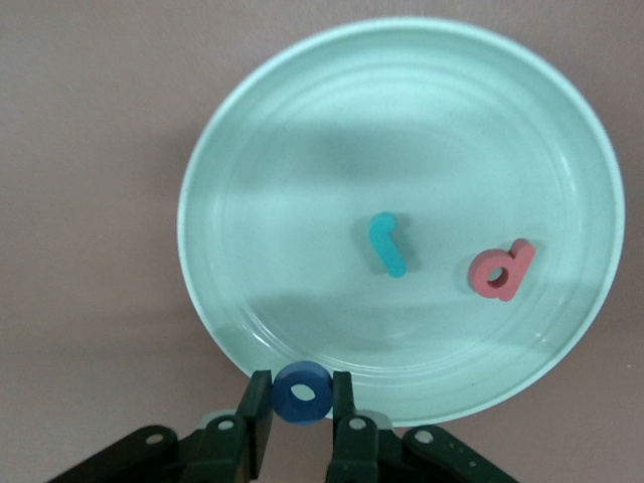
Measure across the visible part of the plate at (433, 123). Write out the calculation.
True span ~ 18.9 cm
Opposite edges: (196, 144), (609, 285)
Span in pixels = sqrt((609 - 196)**2 + (285 - 144)**2) = 436 px
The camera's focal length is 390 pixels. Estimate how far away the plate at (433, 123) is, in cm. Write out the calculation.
Distance = focal length * true span / span in pixels = 390 * 18.9 / 436 = 16.9 cm
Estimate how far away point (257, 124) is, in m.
0.170
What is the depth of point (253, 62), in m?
0.174
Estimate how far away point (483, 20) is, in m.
0.162
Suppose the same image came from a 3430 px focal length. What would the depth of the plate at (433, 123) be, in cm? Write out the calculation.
Distance = focal length * true span / span in pixels = 3430 * 18.9 / 436 = 148.7 cm
